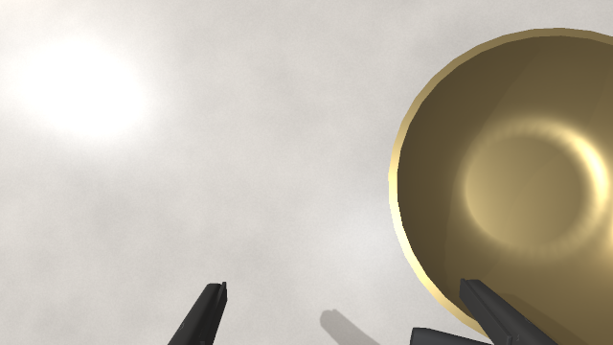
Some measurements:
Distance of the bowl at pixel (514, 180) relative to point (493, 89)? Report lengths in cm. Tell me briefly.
Close to 3.9 cm.
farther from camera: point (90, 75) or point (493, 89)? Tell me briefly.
Probably point (90, 75).
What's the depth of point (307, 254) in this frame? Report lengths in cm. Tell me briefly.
18.0 cm, roughly.
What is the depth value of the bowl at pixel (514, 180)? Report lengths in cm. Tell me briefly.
Maybe 16.9 cm.
